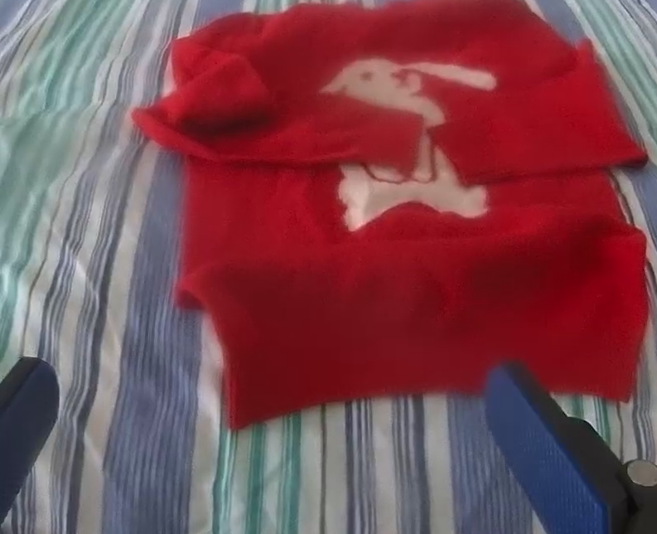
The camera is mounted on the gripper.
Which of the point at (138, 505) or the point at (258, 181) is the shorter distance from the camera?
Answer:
The point at (138, 505).
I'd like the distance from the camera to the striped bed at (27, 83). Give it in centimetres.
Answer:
It's roughly 42.6 centimetres from the lens.
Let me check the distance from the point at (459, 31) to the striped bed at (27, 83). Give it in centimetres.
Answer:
roughly 44.4 centimetres
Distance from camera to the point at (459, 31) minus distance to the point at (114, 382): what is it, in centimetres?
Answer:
17.6 centimetres farther.
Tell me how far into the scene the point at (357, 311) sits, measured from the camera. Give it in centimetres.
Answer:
Roughly 31.6 centimetres.
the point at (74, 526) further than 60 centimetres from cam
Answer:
no
